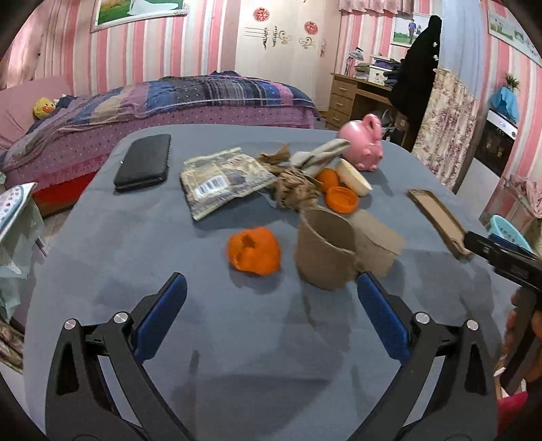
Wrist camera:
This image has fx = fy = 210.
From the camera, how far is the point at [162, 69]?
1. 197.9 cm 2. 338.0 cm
1
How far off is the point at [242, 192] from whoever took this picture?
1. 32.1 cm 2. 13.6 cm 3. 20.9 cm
3
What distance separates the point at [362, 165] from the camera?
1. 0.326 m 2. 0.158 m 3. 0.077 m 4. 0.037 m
1
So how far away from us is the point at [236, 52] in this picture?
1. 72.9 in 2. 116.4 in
1
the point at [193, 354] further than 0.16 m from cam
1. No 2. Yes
1
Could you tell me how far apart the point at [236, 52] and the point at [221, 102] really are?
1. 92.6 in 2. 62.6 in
2
